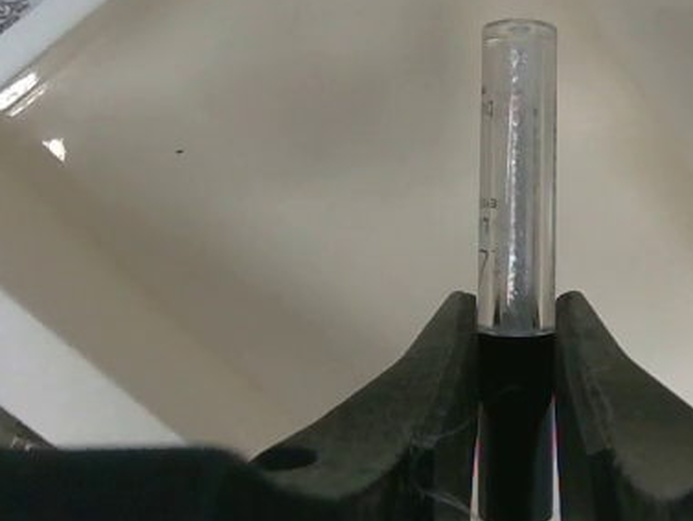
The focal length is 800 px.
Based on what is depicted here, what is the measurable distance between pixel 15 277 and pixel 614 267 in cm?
16.4

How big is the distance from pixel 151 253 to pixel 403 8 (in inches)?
3.38

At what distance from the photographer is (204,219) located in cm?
20.2

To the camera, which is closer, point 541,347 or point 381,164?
point 541,347

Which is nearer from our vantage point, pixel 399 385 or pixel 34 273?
pixel 399 385

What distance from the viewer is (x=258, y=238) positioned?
0.207 meters

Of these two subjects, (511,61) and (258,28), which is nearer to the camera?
(511,61)

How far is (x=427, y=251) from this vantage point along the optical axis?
22.0cm

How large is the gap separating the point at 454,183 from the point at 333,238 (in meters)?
0.036

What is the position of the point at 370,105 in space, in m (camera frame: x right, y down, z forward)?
(0.007, -0.040, 0.206)

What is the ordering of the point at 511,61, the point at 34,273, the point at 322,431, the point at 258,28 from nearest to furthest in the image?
the point at 322,431 → the point at 511,61 → the point at 34,273 → the point at 258,28

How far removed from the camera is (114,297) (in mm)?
185

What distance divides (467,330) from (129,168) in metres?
0.106

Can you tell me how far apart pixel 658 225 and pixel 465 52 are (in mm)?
84

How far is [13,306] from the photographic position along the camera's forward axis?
0.138 meters

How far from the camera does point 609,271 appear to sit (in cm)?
23.7

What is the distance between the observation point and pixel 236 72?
19.5cm

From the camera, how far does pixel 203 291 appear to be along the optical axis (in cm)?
20.7

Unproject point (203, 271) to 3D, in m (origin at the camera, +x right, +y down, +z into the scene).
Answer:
(-0.033, 0.002, 0.205)

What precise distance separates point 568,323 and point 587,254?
0.410ft

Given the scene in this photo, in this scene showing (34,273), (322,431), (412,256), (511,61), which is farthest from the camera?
(412,256)

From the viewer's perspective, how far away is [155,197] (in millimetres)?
198

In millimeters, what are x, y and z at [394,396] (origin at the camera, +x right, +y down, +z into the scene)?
(6, 15, 93)
